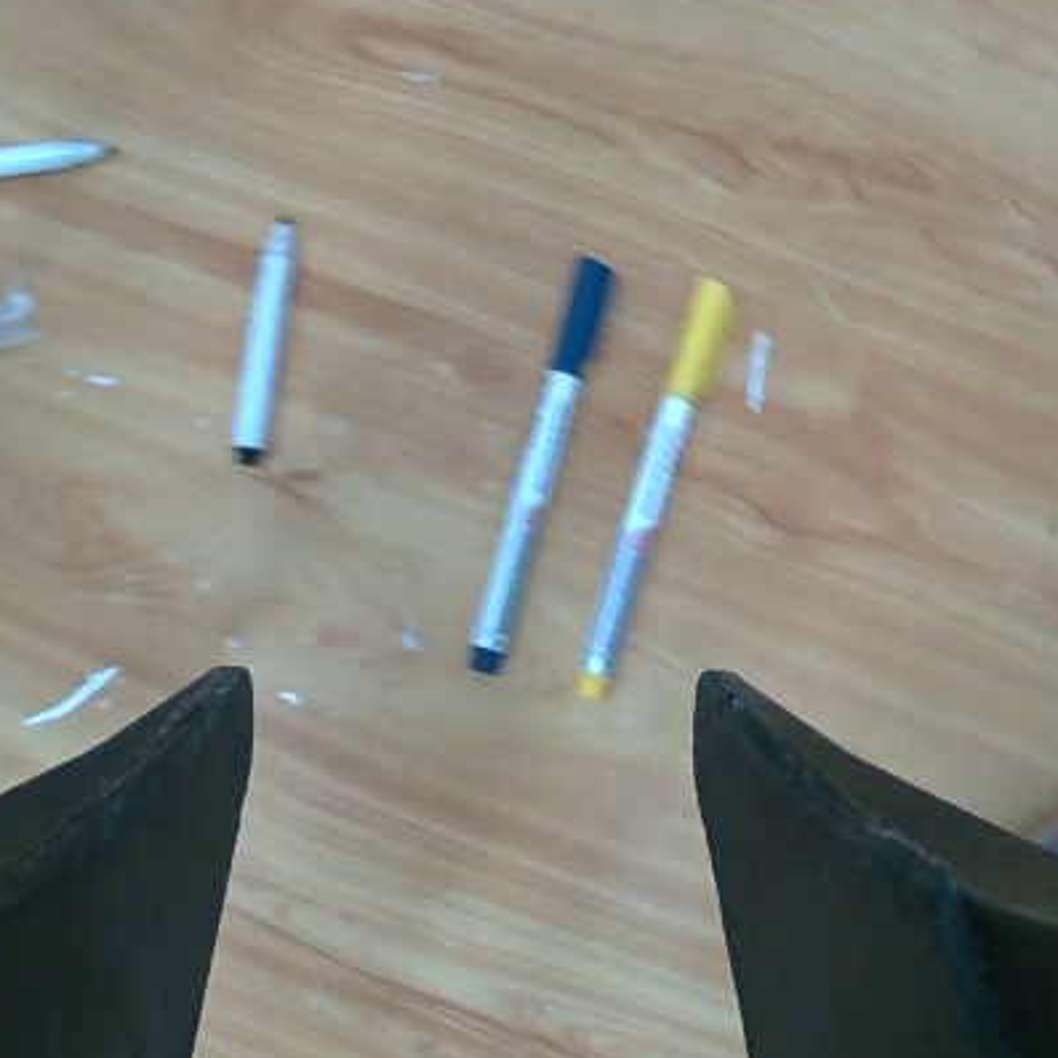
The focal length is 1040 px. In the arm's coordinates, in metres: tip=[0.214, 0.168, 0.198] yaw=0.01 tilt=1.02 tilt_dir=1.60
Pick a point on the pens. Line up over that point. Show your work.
Pens: pixel (542, 494)
Where the gripper would land: (473, 705)
Offset right in the picture ~ 0.022 m
Offset up in the picture ~ 0.067 m
Picture right, in the arm's axes = (cos(yaw), sin(yaw)) = (cos(0.01), sin(0.01)) = (1.000, 0.010)
Picture up, in the arm's axes = (-sin(yaw), cos(yaw)) = (-0.010, 1.000)
Move = offset right * picture right + offset up * picture up = 0.022 * (1.000, 0.010) + 0.067 * (-0.010, 1.000) = (0.021, 0.067) m
Goal = tip + move = (0.214, 0.168) + (0.021, 0.067) = (0.235, 0.235) m
Distance to move = sqrt(0.021**2 + 0.067**2) = 0.070 m
Lined up before moving (within 0.02 m)? 0.070 >= 0.02, so no
